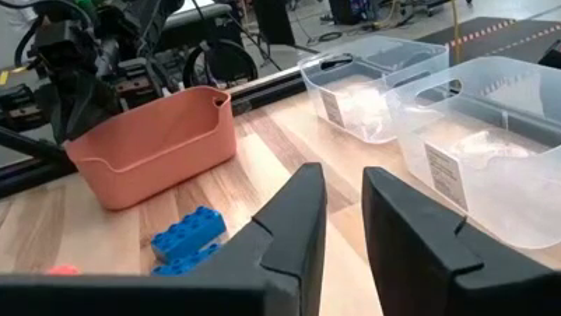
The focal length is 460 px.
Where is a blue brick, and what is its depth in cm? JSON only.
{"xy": [199, 228], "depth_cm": 42.8}
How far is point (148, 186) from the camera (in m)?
0.555
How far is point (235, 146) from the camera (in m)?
0.615
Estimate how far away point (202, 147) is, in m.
0.575
